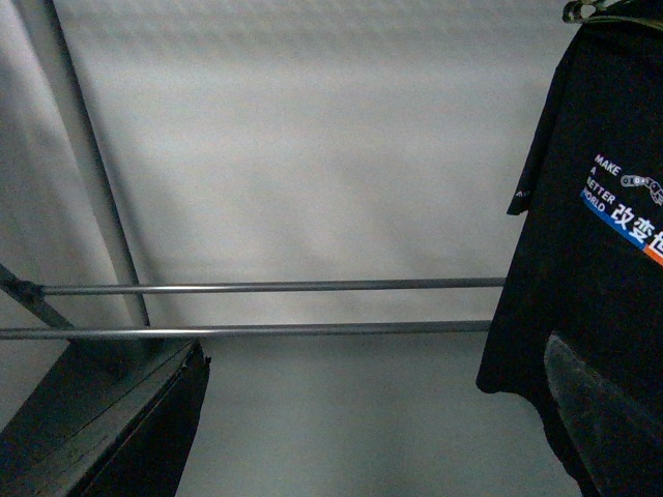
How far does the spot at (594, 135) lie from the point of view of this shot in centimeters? Estimated at 61.6 cm.
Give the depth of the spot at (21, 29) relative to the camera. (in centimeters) Approximately 101.8 cm.
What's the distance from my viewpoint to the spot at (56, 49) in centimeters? Somewhere near 110.8 cm.
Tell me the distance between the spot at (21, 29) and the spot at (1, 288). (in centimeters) Roughly 65.4 cm in a straight line.
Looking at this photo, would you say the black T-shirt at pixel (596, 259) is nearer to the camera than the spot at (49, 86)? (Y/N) Y
